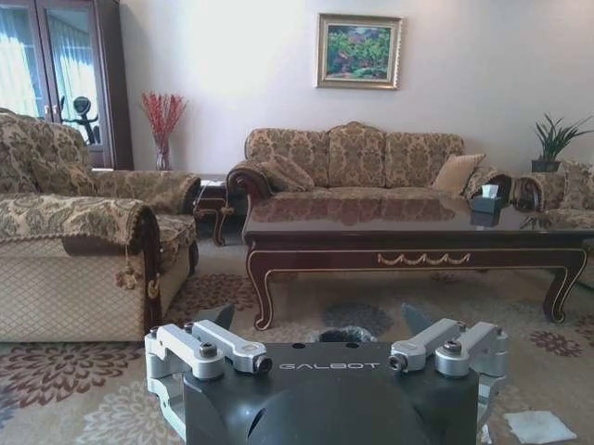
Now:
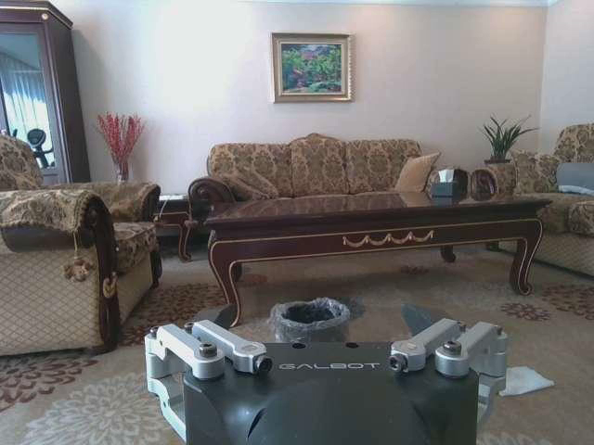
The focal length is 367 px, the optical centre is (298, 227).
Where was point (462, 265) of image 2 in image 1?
[496, 278]
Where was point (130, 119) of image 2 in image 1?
[172, 97]
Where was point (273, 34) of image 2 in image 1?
[321, 15]
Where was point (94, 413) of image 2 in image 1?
[140, 412]
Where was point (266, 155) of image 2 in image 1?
[305, 143]
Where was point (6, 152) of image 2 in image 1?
[61, 143]
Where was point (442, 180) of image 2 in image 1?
[484, 195]
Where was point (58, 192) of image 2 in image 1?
[111, 203]
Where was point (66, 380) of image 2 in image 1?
[115, 373]
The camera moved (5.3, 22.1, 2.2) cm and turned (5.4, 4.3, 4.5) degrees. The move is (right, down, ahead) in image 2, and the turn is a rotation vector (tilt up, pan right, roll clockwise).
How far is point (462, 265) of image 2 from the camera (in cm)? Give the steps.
Same point in image 1: (496, 278)
Lens distortion: small
Corrected for the turn = (496, 278) rotated by (-5.4, -4.3, -4.5) degrees = (469, 297)
Disparity in y = 297 − 265 = 32 px
Pixels from centre = 297 − 227 = 70 px
Depth = (focal length × move down − pixels from centre × move ahead) ÷ disparity = (367 × 22.1 − 70 × 2.2) ÷ 32 = (8110.7 − 154) ÷ 32 = 7956.7 ÷ 32 = 248.6 cm
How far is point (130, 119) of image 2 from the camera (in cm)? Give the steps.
Same point in image 1: (172, 97)
Lens distortion: small
Corrected for the turn = (172, 97) rotated by (-5.4, -4.3, -4.5) degrees = (136, 143)
Disparity in y = 143 − 119 = 24 px
Pixels from centre = 143 − 227 = -84 px
Depth = (focal length × move down − pixels from centre × move ahead) ÷ disparity = (367 × 22.1 − (-84) × 2.2) ÷ 24 = (8110.7 − (-184.8)) ÷ 24 = 8295.5 ÷ 24 = 345.6 cm
